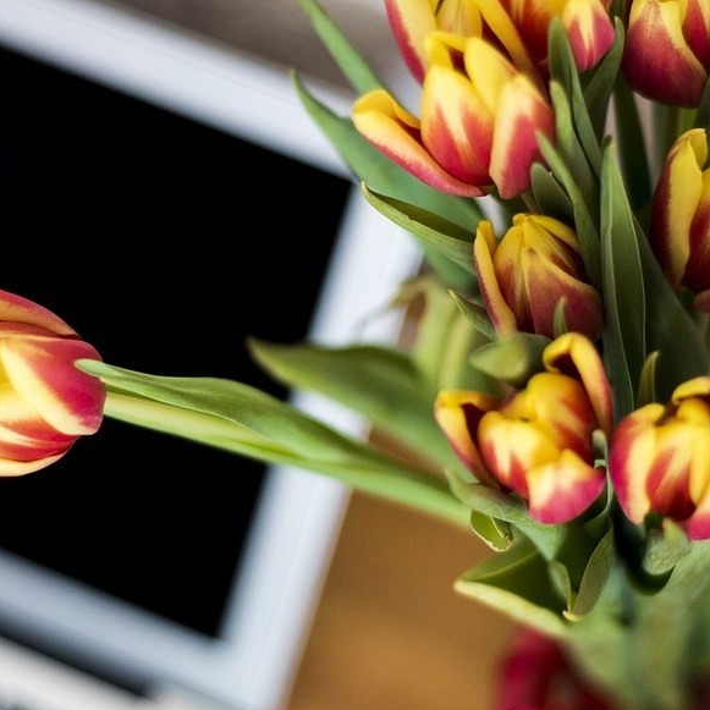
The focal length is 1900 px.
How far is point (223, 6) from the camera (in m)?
0.843
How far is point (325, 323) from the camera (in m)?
0.786
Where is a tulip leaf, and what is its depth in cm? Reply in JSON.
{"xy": [267, 433], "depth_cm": 57.4}
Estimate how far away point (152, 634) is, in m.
0.833
